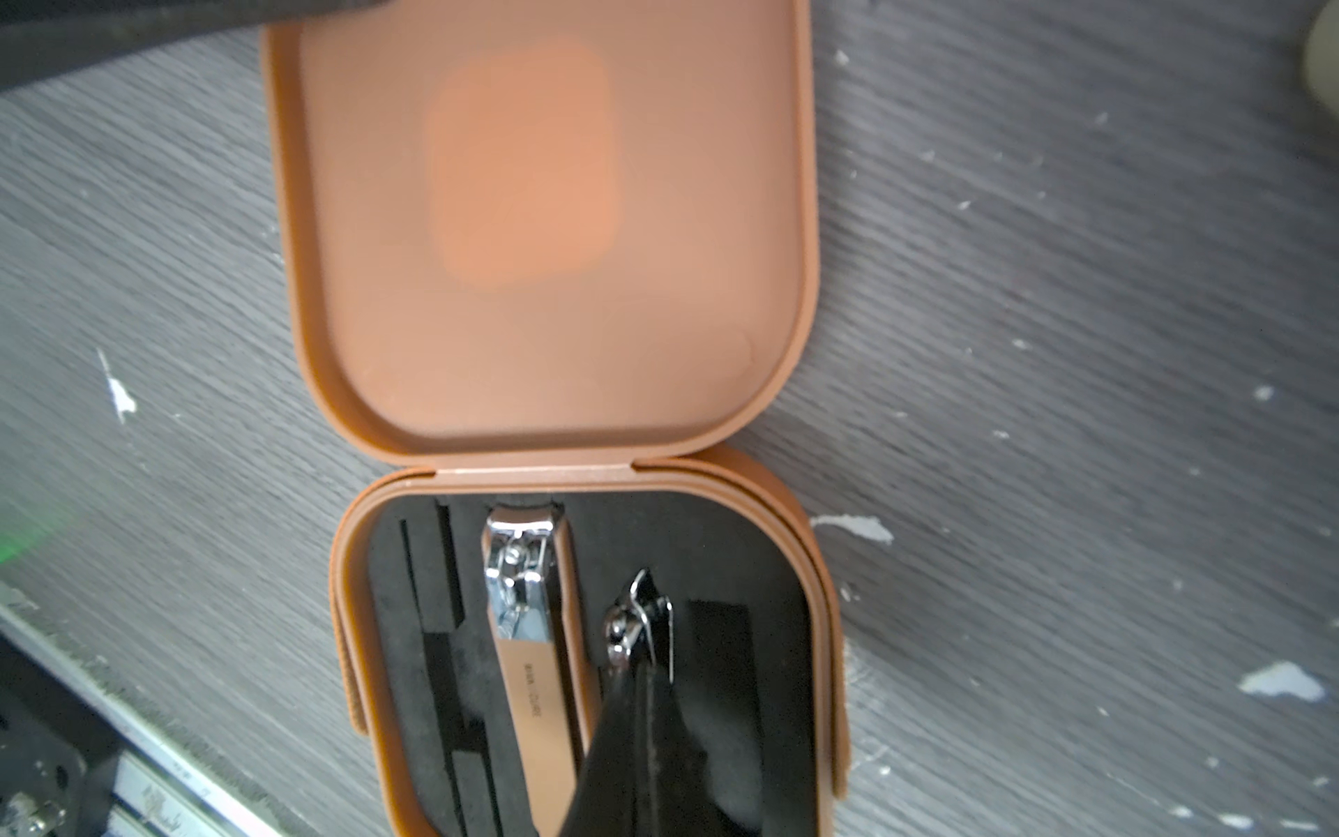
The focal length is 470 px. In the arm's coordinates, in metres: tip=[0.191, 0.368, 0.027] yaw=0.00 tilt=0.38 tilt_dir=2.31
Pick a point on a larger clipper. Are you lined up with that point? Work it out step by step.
Larger clipper: at (528, 639)
Spot straight below the gripper: (673, 639)
Error right in the image ≈ -0.025 m
Error up in the image ≈ 0.009 m
Image right, in the arm's axes = (cos(yaw), sin(yaw)) = (cos(0.00), sin(0.00)) = (1.000, 0.000)
Image up, in the arm's axes = (-sin(yaw), cos(yaw)) = (0.000, 1.000)
Move = error right · image right + error up · image up = -0.025 · (1.000, 0.000) + 0.009 · (0.000, 1.000) = (-0.025, 0.009) m
Target = tip + move = (0.191, 0.368) + (-0.025, 0.009) = (0.166, 0.377) m
Length of the move = √((-0.025)² + 0.009²) = 0.027 m
Lined up (within 0.02 m)? 0.027 ≥ 0.02, so no
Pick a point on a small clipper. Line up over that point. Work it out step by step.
Small clipper: at (638, 616)
Spot straight below the gripper: (673, 639)
Error right in the image ≈ -0.003 m
Error up in the image ≈ 0.017 m
Image right, in the arm's axes = (cos(yaw), sin(yaw)) = (cos(0.00), sin(0.00)) = (1.000, 0.000)
Image up, in the arm's axes = (-sin(yaw), cos(yaw)) = (0.000, 1.000)
Move = error right · image right + error up · image up = -0.003 · (1.000, 0.000) + 0.017 · (0.000, 1.000) = (-0.003, 0.017) m
Target = tip + move = (0.191, 0.368) + (-0.003, 0.017) = (0.188, 0.385) m
Length of the move = √((-0.003)² + 0.017²) = 0.017 m
Already lined up (within 0.02 m)? 0.017 < 0.02, so yes
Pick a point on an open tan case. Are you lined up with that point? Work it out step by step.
Open tan case: at (551, 240)
Spot straight below the gripper: (673, 639)
Error right in the image ≈ -0.023 m
Error up in the image ≈ 0.082 m
Image right, in the arm's axes = (cos(yaw), sin(yaw)) = (cos(0.00), sin(0.00)) = (1.000, 0.000)
Image up, in the arm's axes = (-sin(yaw), cos(yaw)) = (0.000, 1.000)
Move = error right · image right + error up · image up = -0.023 · (1.000, 0.000) + 0.082 · (0.000, 1.000) = (-0.023, 0.082) m
Target = tip + move = (0.191, 0.368) + (-0.023, 0.082) = (0.168, 0.450) m
Length of the move = √((-0.023)² + 0.082²) = 0.085 m
Lined up (within 0.02 m)? 0.085 ≥ 0.02, so no
